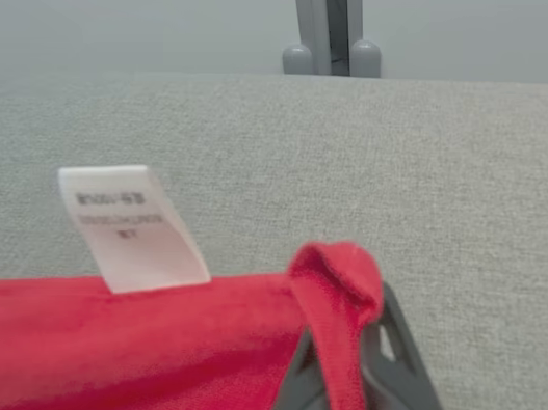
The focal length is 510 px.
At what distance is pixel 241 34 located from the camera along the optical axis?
677 millimetres

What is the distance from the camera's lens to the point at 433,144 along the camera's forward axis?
258 millimetres

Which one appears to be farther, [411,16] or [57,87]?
[411,16]

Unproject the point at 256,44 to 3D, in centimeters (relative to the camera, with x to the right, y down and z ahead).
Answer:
(-2.0, -20.1, 68.1)

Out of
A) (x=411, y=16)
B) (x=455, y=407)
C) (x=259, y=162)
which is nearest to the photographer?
(x=455, y=407)

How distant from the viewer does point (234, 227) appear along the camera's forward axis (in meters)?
0.219

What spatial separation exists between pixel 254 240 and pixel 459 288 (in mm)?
84

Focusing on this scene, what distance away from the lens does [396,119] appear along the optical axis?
11.22 inches

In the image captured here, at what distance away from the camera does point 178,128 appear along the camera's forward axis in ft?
0.974

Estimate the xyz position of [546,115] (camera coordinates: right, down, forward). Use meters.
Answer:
(0.153, -0.052, 0.275)

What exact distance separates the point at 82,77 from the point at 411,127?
0.234 meters

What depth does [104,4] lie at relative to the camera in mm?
698

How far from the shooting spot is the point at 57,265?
21.5cm

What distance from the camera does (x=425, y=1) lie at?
60.5 cm

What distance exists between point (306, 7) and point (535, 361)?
22.45 inches

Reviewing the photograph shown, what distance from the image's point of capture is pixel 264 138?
0.277m

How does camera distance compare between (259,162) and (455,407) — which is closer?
(455,407)

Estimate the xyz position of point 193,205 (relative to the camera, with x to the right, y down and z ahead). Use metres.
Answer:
(-0.035, 0.001, 0.236)

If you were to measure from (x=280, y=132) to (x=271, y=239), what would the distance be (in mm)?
89

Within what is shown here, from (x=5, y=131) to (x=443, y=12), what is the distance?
49.1 cm

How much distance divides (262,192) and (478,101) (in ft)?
0.506

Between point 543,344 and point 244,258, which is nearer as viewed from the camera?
point 543,344

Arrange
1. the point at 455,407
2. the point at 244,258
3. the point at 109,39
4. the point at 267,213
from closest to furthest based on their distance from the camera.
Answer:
the point at 455,407 < the point at 244,258 < the point at 267,213 < the point at 109,39
